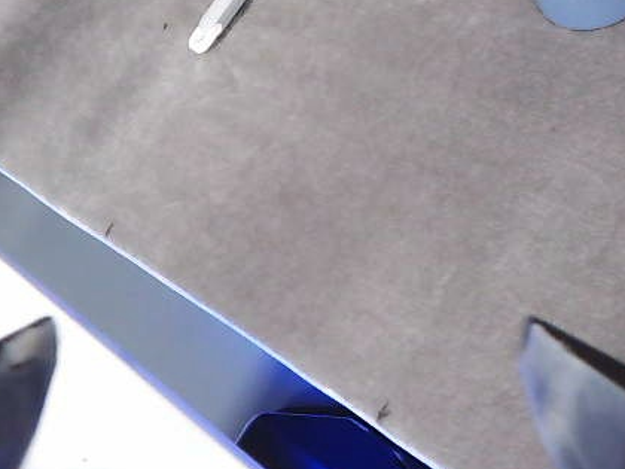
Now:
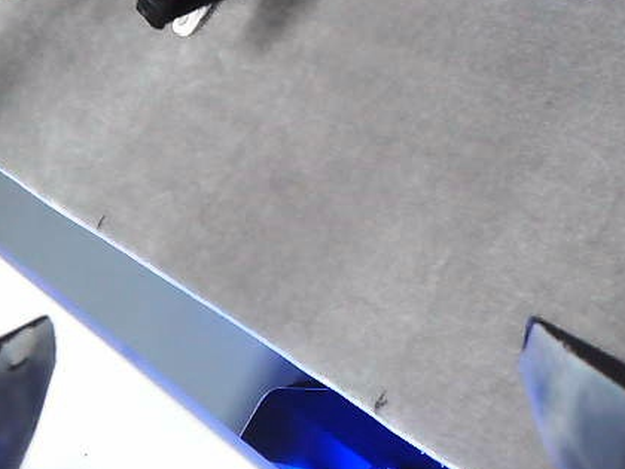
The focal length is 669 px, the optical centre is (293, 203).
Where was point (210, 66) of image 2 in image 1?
[224, 82]
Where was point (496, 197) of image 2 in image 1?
[501, 216]
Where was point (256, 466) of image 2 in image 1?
out of view
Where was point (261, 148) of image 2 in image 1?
[271, 162]
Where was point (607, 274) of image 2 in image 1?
[608, 294]
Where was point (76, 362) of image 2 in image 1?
[77, 365]
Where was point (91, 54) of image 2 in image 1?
[106, 67]
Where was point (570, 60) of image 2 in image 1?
[575, 89]
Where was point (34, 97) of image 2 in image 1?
[47, 107]
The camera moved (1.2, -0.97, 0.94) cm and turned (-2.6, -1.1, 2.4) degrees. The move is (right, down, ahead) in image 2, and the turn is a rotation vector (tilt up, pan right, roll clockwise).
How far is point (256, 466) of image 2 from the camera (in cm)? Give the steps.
In image 1: out of view, so can't triangulate
Depth by eye ≈ 33.5 cm
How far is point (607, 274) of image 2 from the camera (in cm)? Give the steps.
In image 1: (608, 294)
Lens distortion: small
Corrected for the turn = (608, 294) rotated by (2.6, 1.1, -2.4) degrees = (625, 250)
Shift in y = 250 − 274 = -24 px
Pixels from centre = 250 − 203 = 47 px
Depth = (focal length × move down − pixels from centre × move ahead) ÷ shift = (669 × (-0.97) − 47 × 0.94) ÷ (-24) = (-648.93 − 44.18) ÷ (-24) = -693.11 ÷ (-24) = 28.9 cm
